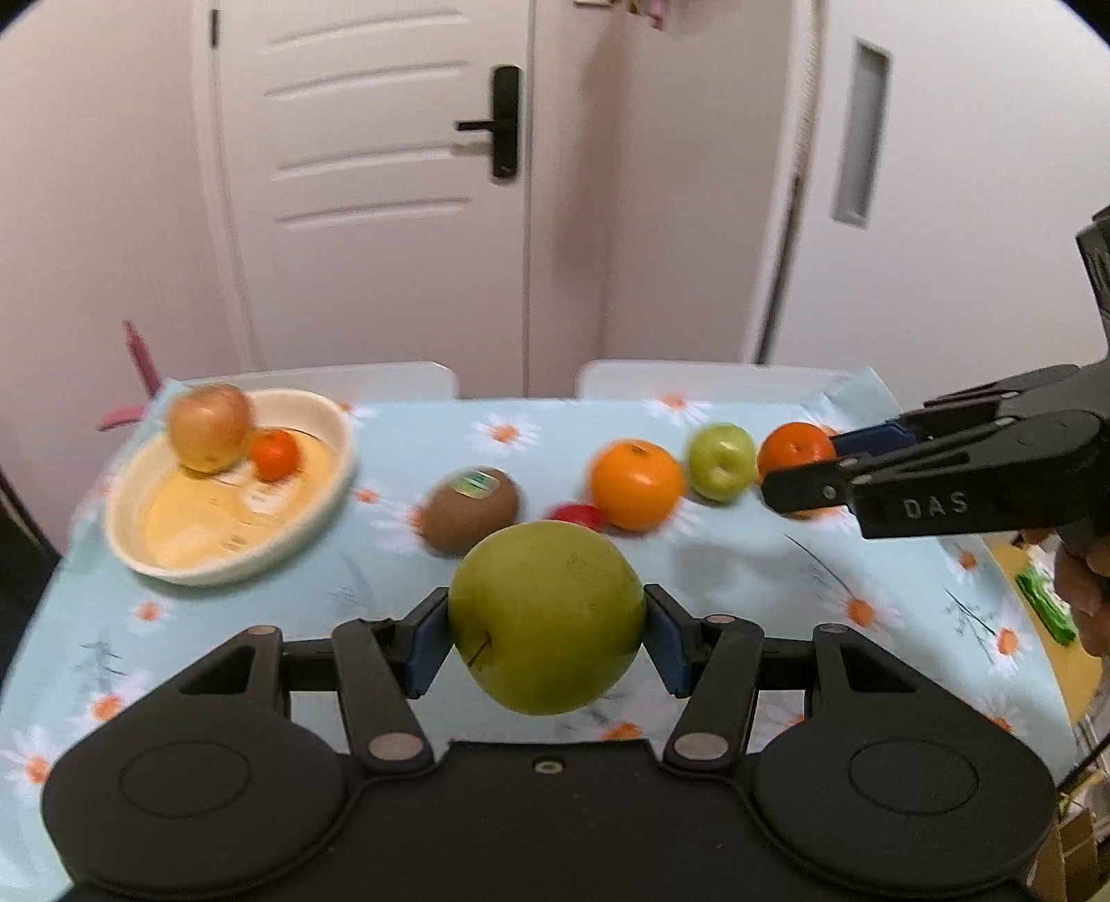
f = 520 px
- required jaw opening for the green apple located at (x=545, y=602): 0.047 m.
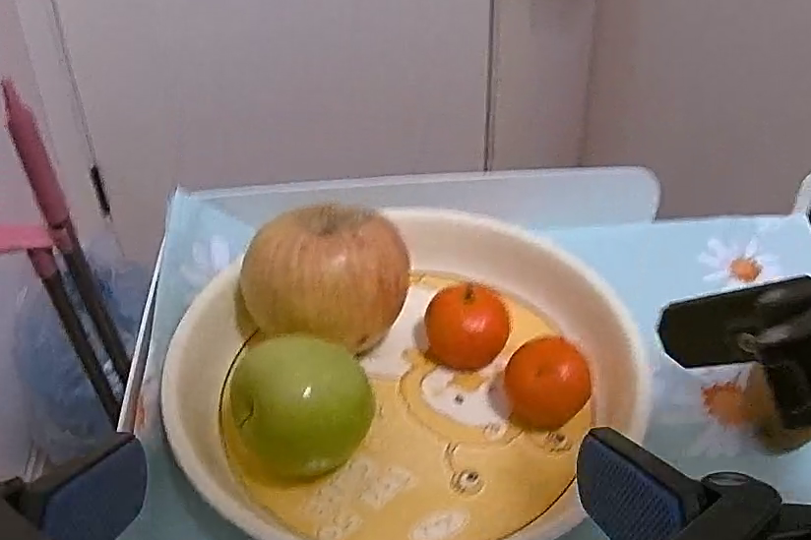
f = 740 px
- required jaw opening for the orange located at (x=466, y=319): 0.038 m.
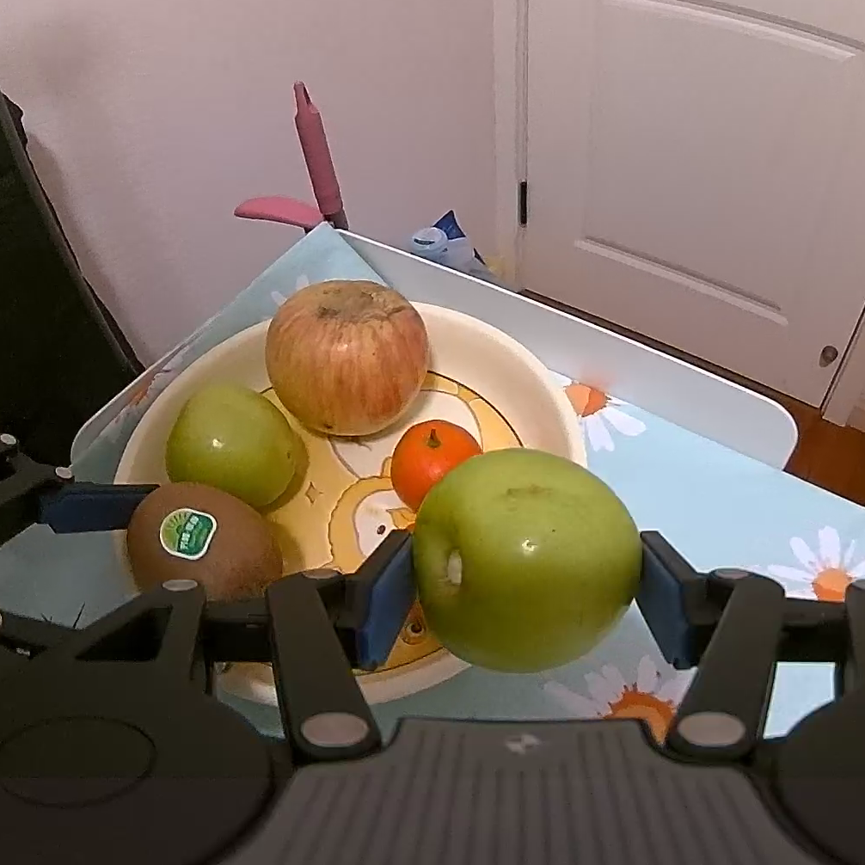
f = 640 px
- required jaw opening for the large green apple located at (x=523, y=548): 0.046 m.
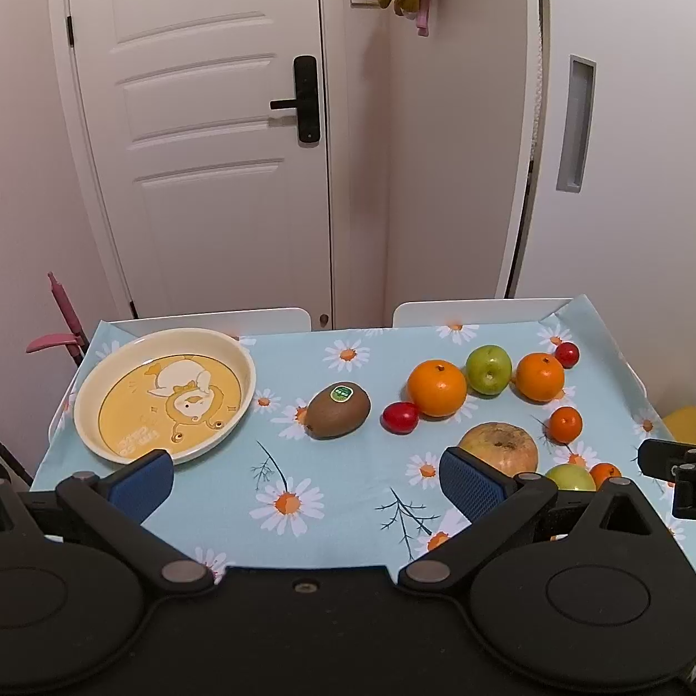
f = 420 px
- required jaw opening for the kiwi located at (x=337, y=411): 0.047 m.
